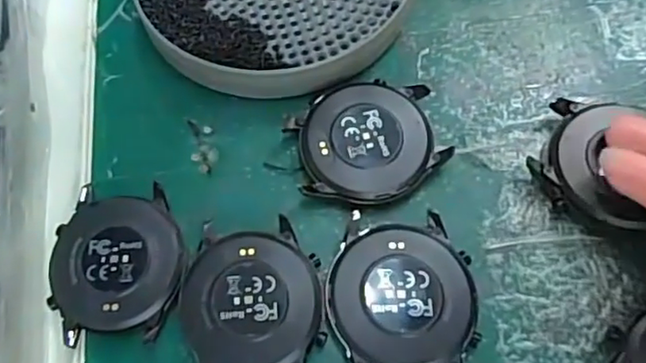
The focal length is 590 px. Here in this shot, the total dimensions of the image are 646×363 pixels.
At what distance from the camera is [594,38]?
0.231m

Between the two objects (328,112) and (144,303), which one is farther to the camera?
(328,112)

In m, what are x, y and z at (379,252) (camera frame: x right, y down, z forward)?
(0.017, 0.022, 0.191)

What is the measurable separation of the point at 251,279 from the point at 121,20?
12.7 cm

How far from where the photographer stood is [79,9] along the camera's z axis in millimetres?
238

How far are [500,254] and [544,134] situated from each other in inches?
1.87

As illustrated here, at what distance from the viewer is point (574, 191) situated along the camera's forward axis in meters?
0.201

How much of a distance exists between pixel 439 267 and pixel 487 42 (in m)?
0.094

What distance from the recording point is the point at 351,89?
21.2 cm

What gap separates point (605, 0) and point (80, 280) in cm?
21.9

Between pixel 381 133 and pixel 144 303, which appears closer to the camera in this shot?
pixel 144 303

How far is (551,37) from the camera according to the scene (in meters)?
0.232

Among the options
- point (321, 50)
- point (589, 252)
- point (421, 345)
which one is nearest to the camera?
point (421, 345)

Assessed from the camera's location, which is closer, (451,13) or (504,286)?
(504,286)

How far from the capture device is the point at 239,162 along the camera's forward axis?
8.45 inches

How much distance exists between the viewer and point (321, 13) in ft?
0.753

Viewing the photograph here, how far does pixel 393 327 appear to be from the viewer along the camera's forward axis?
183 millimetres

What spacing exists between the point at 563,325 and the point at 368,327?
0.060 m

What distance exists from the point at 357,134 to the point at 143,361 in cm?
10.3

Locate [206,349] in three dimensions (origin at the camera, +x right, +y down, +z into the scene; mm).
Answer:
(-36, 51, 181)

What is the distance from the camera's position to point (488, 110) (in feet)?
0.727

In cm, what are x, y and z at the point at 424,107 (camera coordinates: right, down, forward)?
(3.7, -2.7, 22.2)

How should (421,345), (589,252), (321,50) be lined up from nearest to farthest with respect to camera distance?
1. (421,345)
2. (589,252)
3. (321,50)
